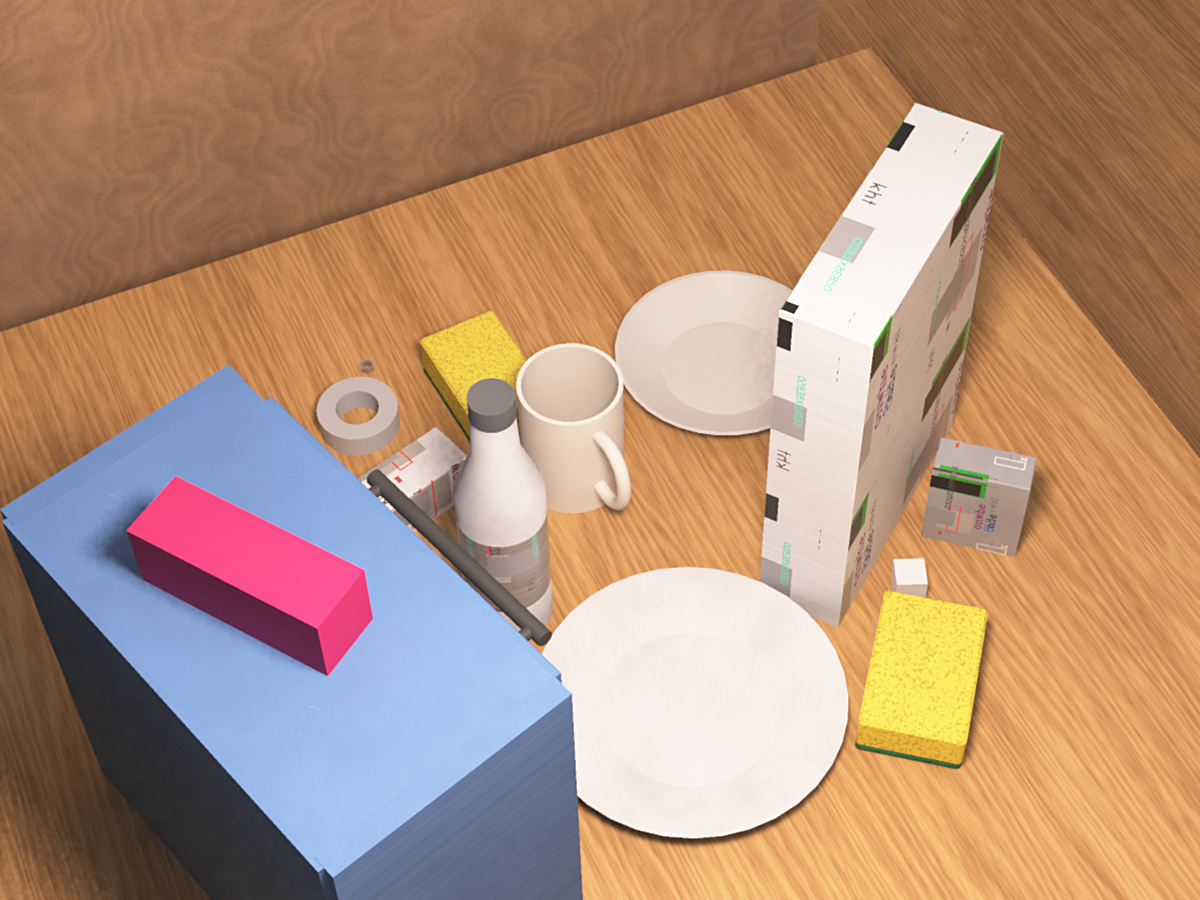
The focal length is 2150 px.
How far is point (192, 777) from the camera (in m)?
1.184
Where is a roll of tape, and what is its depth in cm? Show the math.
Location: (363, 433)
Edge pixels: (317, 416), (398, 416)
Size in the image = 398 - 317 = 81 px
Actual size: about 6.0 cm
Depth = focal length * actual size / size in the image = 2150 * 6.0 / 81 = 159.3 cm
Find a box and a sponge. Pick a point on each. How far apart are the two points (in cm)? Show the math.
Box: pixel (874, 359), depth: about 126.3 cm
Sponge: pixel (922, 680), depth: about 141.4 cm
Offset in the image plane: about 21.1 cm
Depth offset = 141.4 - 126.3 = 15.1 cm
Distance = sqrt(offset in the image plane^2 + depth offset^2) = sqrt(21.1^2 + 15.1^2) = 25.9 cm
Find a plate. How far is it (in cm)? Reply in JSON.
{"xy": [704, 351], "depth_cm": 163.4}
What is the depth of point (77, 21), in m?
1.618
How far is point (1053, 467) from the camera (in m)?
1.564
